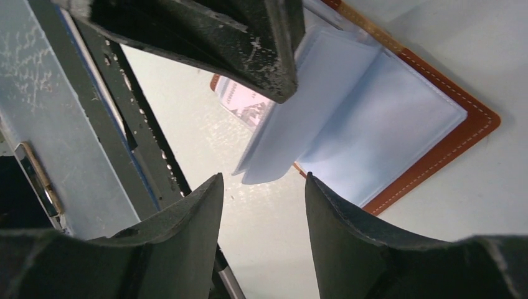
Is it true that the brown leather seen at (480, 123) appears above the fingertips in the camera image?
Yes.
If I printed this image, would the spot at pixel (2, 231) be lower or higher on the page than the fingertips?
Lower.
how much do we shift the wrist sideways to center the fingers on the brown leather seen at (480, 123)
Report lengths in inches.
Right: 4.2 in.
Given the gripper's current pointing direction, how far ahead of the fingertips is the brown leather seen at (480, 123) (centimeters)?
1.0 cm.
